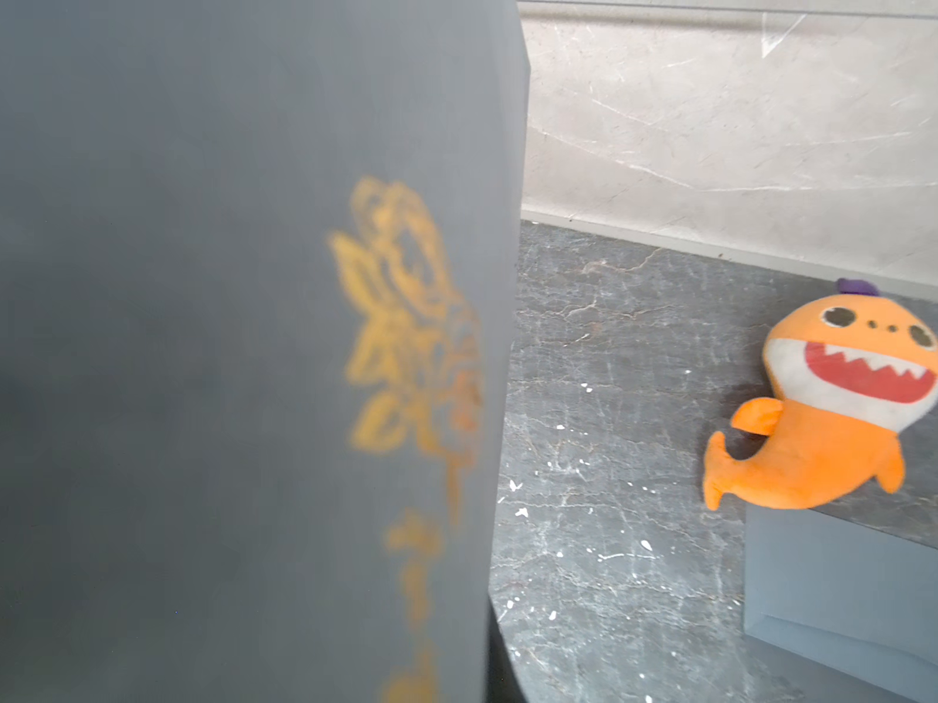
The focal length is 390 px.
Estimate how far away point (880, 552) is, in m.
0.335
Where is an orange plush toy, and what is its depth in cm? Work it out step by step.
Location: (828, 414)
Endpoints: (779, 508), (895, 303)
Size in the image = √((895 - 779)² + (508 - 303)²) = 236 px
True size ≈ 19.5 cm
Depth = focal length · true size / size in the image = 390 · 19.5 / 236 = 32.2 cm
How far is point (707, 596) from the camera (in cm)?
33.2
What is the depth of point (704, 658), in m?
0.313
